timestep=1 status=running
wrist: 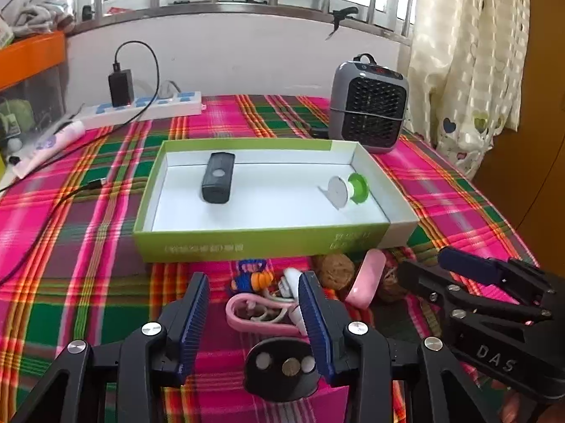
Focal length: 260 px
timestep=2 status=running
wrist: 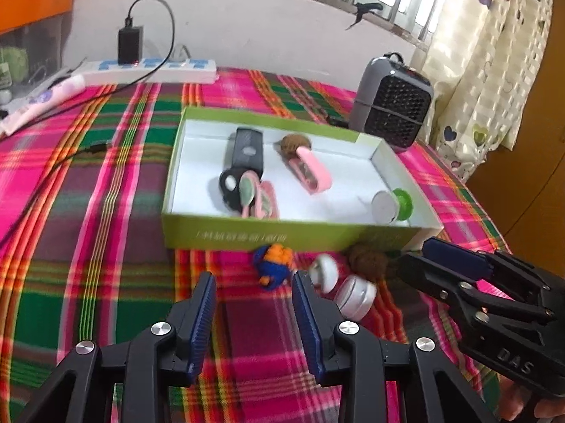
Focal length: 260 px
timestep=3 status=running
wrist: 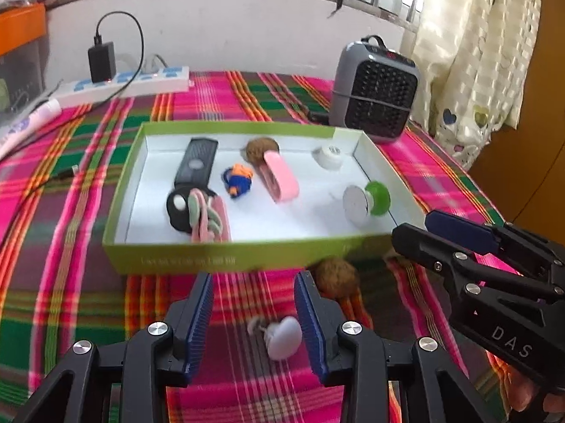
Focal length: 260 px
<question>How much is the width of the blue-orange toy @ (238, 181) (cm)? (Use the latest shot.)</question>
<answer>2.7 cm</answer>
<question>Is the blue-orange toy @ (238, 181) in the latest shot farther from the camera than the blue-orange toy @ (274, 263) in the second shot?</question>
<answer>yep</answer>
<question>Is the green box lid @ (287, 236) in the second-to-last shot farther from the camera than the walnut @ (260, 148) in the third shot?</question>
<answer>nope</answer>
